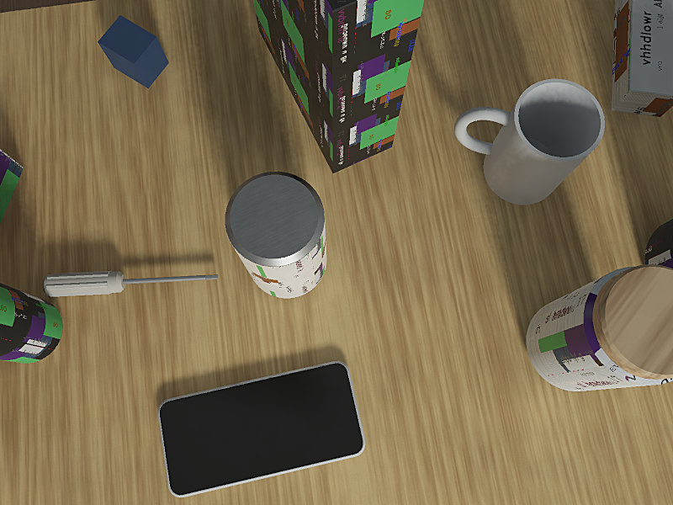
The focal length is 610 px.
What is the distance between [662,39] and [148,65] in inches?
17.76

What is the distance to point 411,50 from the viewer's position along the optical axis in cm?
39.5

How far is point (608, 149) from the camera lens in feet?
1.778

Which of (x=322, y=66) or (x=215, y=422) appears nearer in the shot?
(x=322, y=66)

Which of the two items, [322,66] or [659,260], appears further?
[659,260]

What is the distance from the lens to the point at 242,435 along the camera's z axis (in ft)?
1.543

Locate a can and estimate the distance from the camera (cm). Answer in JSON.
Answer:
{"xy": [278, 232], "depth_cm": 39.4}

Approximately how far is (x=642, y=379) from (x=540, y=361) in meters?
0.104

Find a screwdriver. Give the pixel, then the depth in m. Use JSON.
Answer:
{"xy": [102, 282], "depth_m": 0.490}

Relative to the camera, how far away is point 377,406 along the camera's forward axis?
19.07 inches

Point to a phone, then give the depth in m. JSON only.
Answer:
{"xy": [260, 428], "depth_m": 0.472}

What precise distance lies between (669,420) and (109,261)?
18.72 inches

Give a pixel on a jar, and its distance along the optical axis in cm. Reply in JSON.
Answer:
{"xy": [607, 332], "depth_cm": 35.7}

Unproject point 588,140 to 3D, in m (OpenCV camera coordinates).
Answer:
(0.193, -0.086, 0.464)

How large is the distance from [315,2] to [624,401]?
1.263 feet

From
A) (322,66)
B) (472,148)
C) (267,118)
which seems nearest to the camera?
(322,66)

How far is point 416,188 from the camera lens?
0.532 metres

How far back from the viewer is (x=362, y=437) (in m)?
0.470

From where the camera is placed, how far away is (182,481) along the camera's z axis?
46.2 centimetres

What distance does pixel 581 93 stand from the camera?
1.485 ft

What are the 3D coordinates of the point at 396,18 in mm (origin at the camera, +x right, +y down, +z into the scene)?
(35, -136, 353)
